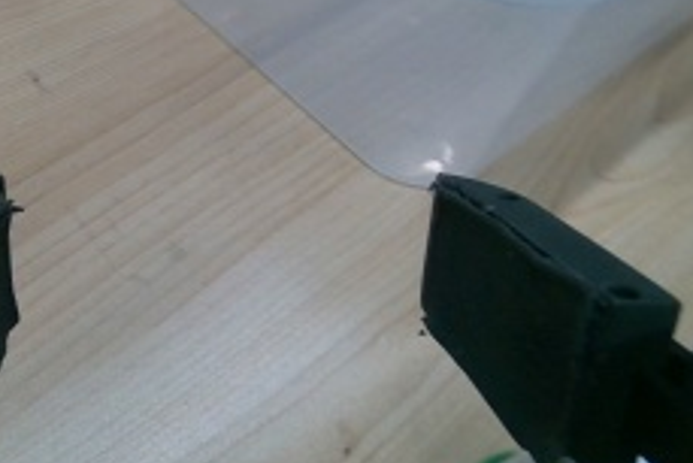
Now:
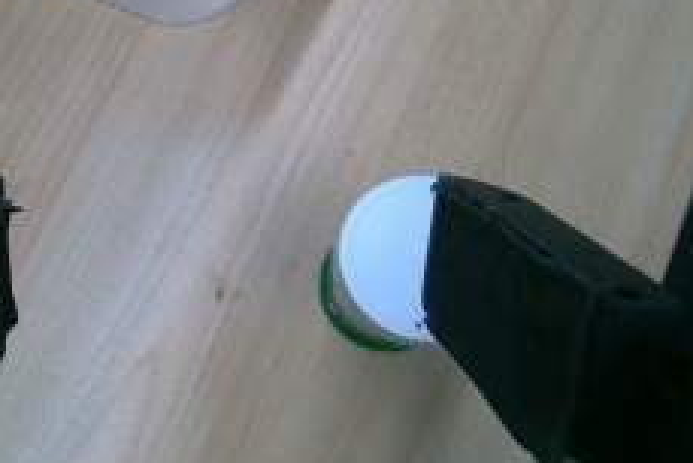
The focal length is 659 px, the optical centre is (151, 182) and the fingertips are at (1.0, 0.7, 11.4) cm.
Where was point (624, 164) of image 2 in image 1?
out of view
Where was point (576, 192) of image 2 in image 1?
out of view
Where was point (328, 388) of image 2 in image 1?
out of view
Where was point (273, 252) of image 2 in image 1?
[421, 434]
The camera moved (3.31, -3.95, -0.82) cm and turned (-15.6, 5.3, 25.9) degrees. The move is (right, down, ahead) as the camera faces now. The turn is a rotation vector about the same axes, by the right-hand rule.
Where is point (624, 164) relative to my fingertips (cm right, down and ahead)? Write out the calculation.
Match in image 1: out of view, so can't triangulate
Depth by eye ~ 20.6 cm
Right of the camera = (x - centre x) * depth / focal length = (624 - 151) * 20.6 / 659 = 14.8 cm
Down from the camera = (y - centre y) * depth / focal length = (164 - 182) * 20.6 / 659 = -0.6 cm
From the fingertips = (right, down, depth) - fingertips = (14.8, -0.6, 20.6) - (1.0, 0.7, 11.4) = (13.8, -1.3, 9.2) cm
Is that point where the fingertips would close? no
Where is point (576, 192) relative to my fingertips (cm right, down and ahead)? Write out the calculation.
Match in image 1: out of view, so can't triangulate
Depth by eye ~ 20.6 cm
Right of the camera = (x - centre x) * depth / focal length = (576 - 151) * 20.6 / 659 = 13.3 cm
Down from the camera = (y - centre y) * depth / focal length = (192 - 182) * 20.6 / 659 = 0.3 cm
From the fingertips = (right, down, depth) - fingertips = (13.3, 0.3, 20.6) - (1.0, 0.7, 11.4) = (12.3, -0.4, 9.2) cm
Is that point where the fingertips would close? no
